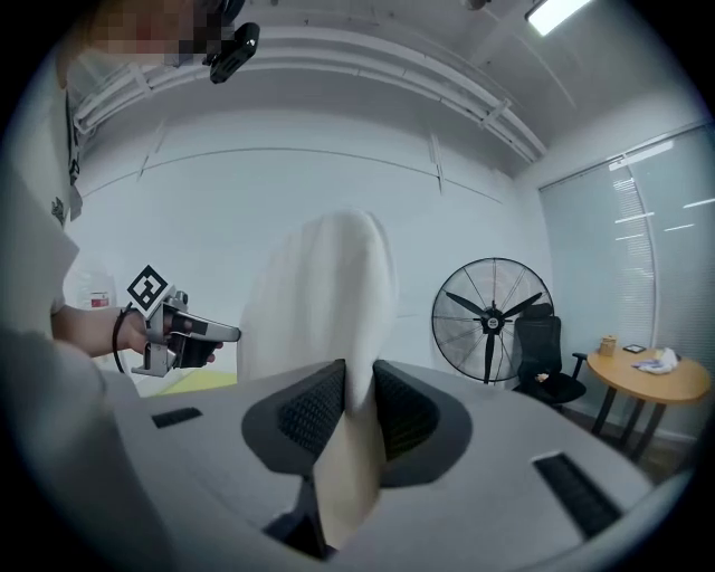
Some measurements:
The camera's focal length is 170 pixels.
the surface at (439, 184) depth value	121.1 cm
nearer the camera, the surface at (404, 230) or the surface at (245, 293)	the surface at (245, 293)
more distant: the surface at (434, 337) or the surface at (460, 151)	the surface at (460, 151)
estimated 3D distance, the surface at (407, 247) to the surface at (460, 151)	137.0 cm
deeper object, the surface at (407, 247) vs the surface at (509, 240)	the surface at (509, 240)
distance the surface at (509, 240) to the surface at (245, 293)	234.7 cm
